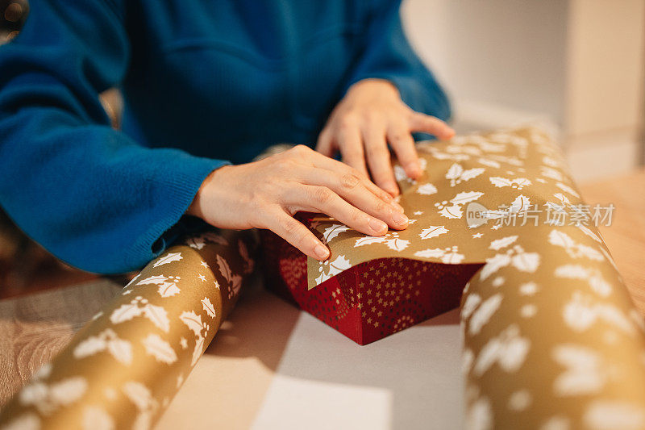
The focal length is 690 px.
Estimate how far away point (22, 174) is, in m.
0.662
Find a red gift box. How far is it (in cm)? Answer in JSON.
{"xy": [365, 290], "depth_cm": 57.5}
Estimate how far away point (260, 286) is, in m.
0.725
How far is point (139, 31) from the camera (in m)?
0.831
